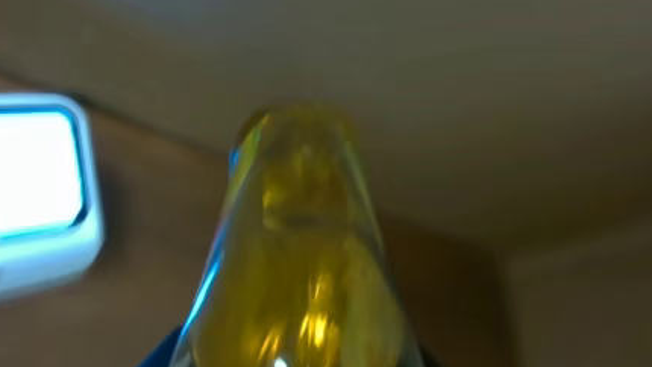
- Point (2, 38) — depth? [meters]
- 0.355 m
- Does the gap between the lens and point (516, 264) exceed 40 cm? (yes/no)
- yes
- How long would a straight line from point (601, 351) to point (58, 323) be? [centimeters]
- 66.2 cm
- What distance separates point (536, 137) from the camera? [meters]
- 0.492 m
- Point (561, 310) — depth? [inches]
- 28.6 in
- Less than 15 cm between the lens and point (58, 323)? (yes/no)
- no
